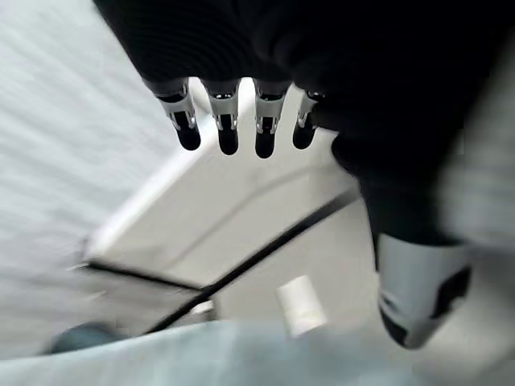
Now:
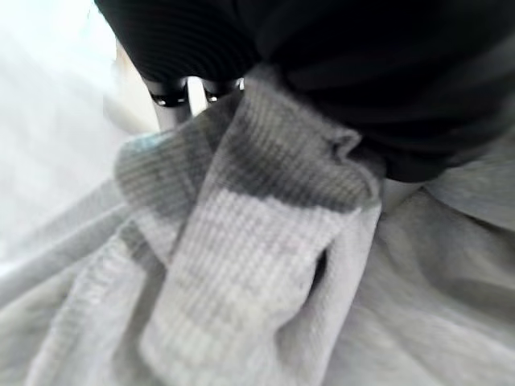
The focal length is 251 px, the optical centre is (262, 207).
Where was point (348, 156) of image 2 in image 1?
moved
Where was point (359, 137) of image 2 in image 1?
moved
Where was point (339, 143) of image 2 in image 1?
moved
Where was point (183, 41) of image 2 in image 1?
on the gripper
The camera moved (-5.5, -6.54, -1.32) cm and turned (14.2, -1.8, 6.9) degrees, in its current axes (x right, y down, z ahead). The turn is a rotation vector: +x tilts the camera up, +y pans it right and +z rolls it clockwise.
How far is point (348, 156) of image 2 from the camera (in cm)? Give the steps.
Same point in image 1: it moved, so can't triangulate
Depth by eye ≈ 6.6 cm
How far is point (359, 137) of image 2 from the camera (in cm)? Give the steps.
Same point in image 1: it moved, so can't triangulate
Depth by eye ≈ 6.3 cm
